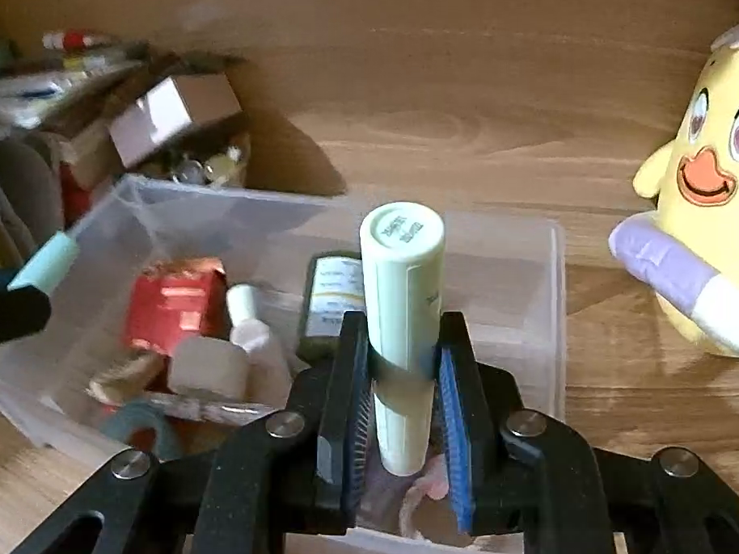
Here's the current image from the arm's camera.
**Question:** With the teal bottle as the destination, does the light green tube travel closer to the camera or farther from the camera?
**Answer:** farther

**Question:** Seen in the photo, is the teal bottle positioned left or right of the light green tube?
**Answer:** left

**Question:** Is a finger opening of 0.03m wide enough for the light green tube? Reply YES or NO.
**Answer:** YES

